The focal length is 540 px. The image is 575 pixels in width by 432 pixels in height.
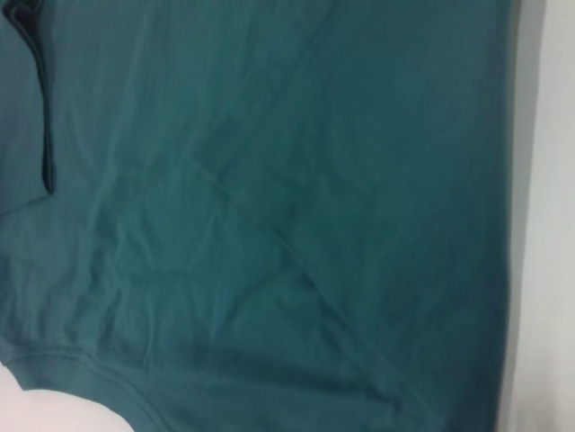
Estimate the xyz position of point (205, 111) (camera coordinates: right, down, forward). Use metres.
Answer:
(-0.050, -0.061, 0.308)

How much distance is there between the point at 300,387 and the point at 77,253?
0.188 m

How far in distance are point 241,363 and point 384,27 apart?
0.576 feet

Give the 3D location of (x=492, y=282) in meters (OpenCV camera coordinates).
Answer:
(0.077, 0.025, 0.212)

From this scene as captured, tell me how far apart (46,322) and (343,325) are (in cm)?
22.9

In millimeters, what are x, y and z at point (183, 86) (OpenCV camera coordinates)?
(-64, -77, 321)

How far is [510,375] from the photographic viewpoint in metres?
0.205

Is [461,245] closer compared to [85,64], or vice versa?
[461,245]

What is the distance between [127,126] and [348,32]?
160 mm

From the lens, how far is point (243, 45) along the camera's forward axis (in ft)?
0.972

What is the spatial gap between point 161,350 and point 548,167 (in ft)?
0.717

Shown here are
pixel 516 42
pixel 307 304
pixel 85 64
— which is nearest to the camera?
pixel 516 42

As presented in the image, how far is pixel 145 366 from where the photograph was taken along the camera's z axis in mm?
313

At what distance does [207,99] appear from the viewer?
1.012 feet

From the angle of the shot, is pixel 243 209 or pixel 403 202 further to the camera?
pixel 243 209

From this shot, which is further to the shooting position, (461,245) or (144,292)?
(144,292)

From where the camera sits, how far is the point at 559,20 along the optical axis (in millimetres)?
209

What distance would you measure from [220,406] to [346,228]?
11.4cm

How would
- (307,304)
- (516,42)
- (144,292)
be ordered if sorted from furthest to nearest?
(144,292)
(307,304)
(516,42)

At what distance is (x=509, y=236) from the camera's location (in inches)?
8.28

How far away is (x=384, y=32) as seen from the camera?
24.9 cm

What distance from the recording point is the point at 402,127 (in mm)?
239

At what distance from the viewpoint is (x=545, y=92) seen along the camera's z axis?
0.208 metres
